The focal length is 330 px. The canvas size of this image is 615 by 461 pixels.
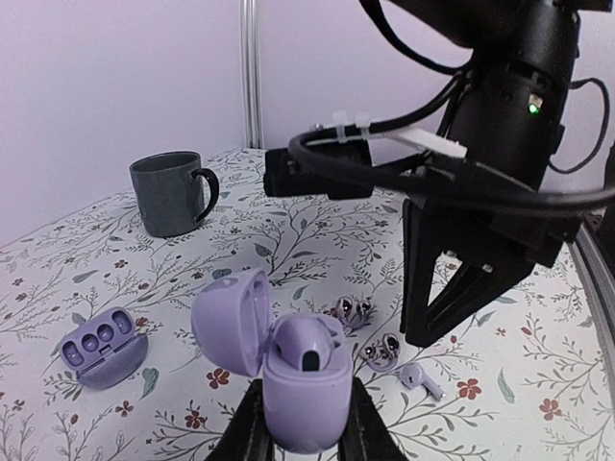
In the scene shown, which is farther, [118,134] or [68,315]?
[118,134]

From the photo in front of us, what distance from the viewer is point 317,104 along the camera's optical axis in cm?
71.4

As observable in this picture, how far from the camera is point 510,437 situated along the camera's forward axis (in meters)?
0.142

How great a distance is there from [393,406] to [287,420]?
148mm

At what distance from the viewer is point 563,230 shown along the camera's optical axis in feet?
0.346

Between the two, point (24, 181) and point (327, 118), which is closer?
point (24, 181)

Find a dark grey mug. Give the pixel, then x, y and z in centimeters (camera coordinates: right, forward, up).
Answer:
[171, 192], at (-15.1, 34.9, 3.8)

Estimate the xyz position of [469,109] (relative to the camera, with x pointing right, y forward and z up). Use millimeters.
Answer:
(79, 136, 56)

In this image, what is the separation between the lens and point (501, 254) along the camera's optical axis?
13.0cm

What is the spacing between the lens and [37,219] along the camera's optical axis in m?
0.401

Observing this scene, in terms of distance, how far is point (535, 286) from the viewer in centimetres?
27.2

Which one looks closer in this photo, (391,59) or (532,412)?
(532,412)

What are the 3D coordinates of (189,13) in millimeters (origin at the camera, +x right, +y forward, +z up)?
(-239, 555, 441)

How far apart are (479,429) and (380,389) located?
70 millimetres

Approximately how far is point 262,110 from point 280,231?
511 millimetres

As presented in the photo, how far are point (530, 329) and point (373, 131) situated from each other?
0.731 feet

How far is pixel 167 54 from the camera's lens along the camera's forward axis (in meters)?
0.544

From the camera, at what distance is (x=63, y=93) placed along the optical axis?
1.284 ft

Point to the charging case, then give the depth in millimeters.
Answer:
(306, 371), 63 millimeters
